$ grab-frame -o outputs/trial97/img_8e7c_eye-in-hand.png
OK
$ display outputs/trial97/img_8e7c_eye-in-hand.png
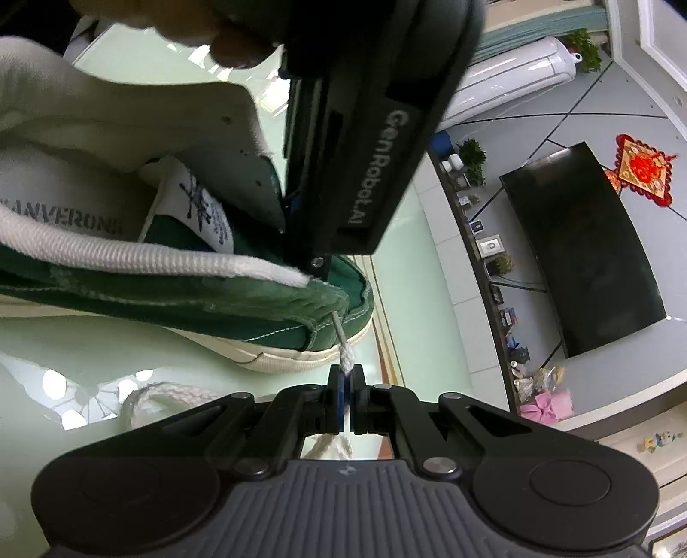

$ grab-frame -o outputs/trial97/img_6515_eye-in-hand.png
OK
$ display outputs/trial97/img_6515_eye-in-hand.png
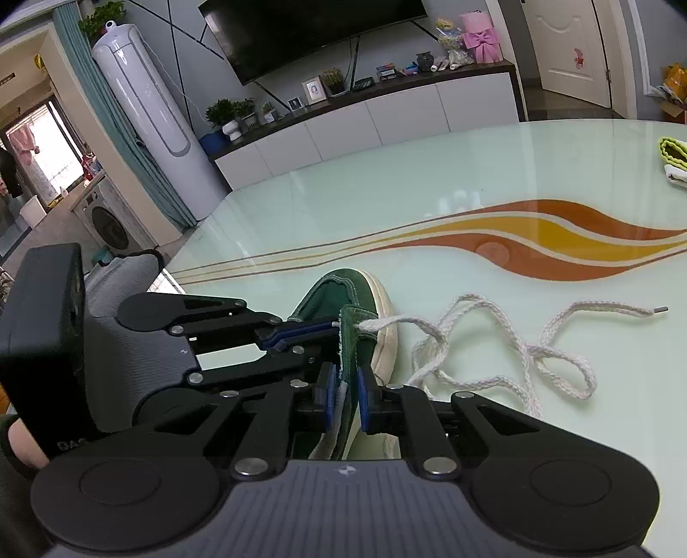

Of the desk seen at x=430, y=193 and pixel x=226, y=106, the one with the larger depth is pixel x=226, y=106.
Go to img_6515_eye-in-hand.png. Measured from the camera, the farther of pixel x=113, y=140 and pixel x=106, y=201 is pixel x=106, y=201.
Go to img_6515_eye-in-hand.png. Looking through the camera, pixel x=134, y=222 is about 2.4 metres away.
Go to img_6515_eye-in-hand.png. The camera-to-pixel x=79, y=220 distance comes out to 2.6 metres.
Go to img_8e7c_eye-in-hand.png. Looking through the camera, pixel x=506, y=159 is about 2.1 metres away.
